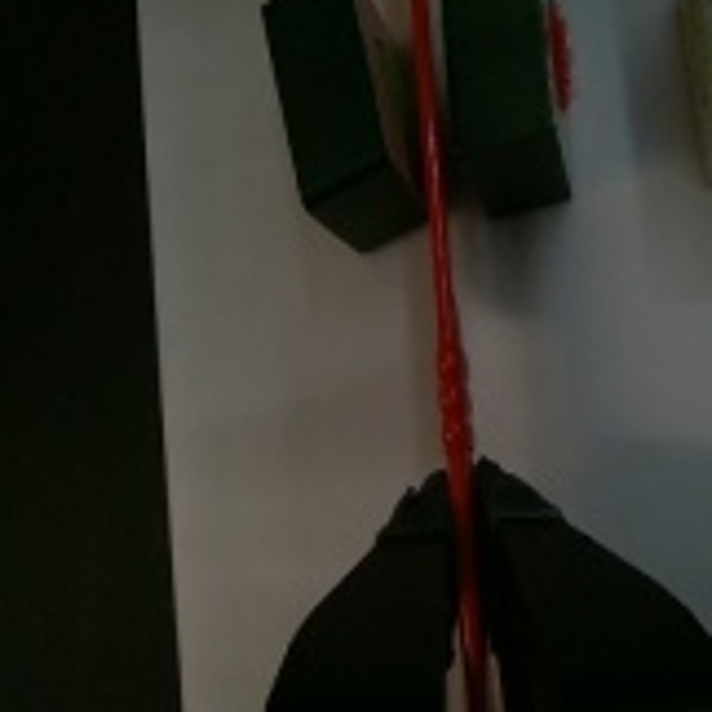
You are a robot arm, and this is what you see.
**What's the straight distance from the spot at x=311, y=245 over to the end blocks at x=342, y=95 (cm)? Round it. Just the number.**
5

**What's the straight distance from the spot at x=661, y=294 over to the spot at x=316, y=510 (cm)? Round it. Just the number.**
10

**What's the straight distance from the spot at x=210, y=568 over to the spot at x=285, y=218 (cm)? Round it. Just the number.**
8

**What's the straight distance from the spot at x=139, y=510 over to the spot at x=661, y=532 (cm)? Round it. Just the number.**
15

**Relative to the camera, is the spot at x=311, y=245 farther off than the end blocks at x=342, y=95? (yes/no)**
yes

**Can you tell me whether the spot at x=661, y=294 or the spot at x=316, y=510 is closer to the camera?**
spot at x=661, y=294

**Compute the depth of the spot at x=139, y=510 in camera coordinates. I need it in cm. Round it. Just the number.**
22

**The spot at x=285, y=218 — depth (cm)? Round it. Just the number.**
20

